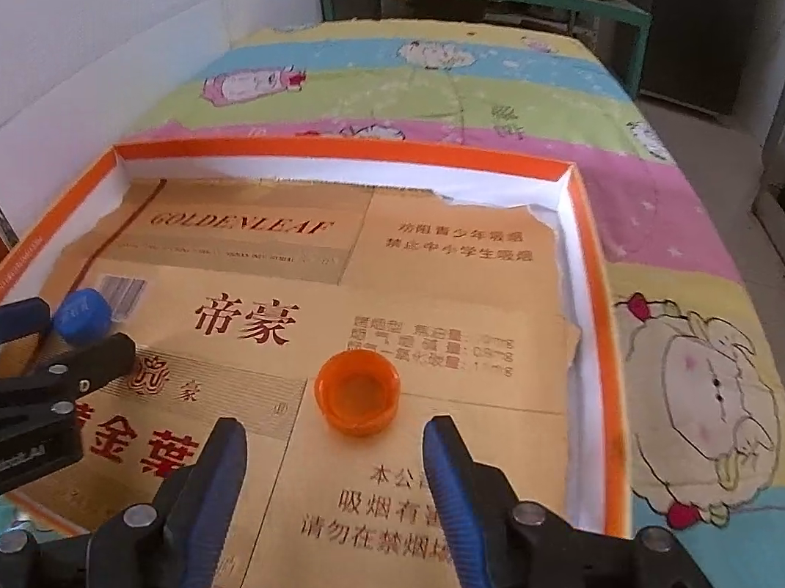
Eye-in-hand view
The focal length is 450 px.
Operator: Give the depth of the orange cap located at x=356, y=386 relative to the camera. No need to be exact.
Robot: 16 centimeters.
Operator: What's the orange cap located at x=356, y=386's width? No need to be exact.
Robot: 3 centimeters.
